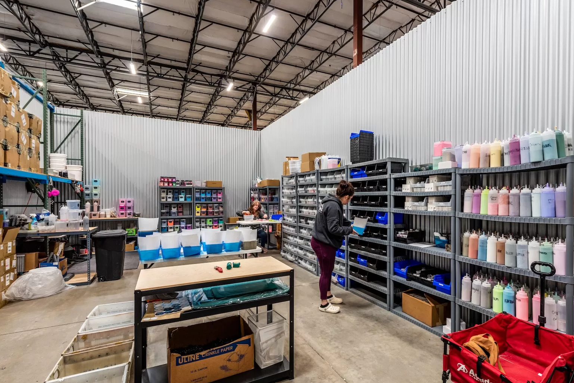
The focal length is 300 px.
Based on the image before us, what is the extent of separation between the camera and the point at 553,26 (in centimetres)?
261

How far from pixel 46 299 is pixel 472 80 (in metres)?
6.58

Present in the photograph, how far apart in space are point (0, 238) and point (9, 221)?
1.51 meters

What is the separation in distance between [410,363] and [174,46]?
9885 millimetres

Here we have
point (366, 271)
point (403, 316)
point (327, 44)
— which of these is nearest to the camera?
point (403, 316)

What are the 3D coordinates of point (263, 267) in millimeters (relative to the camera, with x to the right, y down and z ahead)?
(-195, 660, 2573)

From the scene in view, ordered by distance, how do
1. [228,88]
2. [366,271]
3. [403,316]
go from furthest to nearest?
[228,88]
[366,271]
[403,316]

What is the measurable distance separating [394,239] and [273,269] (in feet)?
6.86

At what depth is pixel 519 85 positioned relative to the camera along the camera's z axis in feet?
9.36

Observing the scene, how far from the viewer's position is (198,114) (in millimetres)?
15777

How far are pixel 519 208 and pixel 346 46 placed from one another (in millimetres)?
7944

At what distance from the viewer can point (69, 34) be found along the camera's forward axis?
28.1ft

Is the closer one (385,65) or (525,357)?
(525,357)

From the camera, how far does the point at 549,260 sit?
7.41 feet

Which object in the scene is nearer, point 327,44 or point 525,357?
point 525,357

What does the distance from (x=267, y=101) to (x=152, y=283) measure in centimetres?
1270

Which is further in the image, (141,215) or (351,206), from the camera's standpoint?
(141,215)

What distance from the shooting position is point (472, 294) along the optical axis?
281cm

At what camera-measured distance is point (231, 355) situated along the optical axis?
7.78ft

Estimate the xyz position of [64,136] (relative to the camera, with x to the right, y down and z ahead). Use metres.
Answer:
(-6.33, -1.56, 9.02)

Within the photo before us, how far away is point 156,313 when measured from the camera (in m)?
2.13

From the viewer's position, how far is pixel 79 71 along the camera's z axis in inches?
422

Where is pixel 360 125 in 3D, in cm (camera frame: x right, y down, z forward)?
(135, -119, 532)
